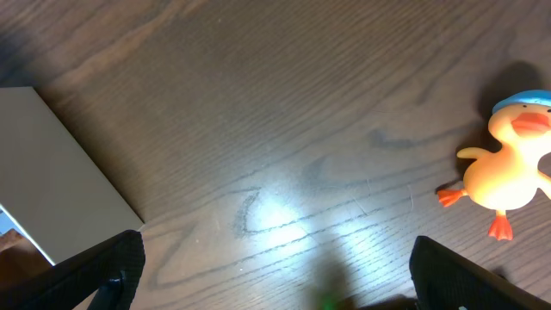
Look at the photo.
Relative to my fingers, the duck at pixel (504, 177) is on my right.
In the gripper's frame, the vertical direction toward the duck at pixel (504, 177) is down.
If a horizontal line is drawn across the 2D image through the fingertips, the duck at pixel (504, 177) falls above it.
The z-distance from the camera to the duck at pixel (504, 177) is 22.9 cm.
